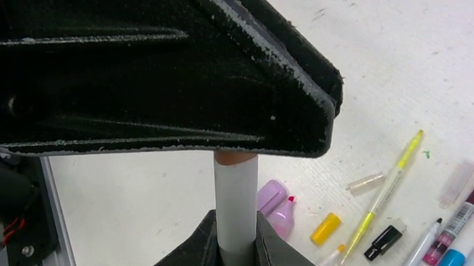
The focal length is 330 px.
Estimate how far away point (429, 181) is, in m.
0.28
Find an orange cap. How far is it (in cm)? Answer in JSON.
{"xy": [330, 223], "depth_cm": 29.5}
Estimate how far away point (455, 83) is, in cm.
31.2
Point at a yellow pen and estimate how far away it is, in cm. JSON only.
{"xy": [392, 180], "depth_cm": 29.1}
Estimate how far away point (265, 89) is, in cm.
6.2
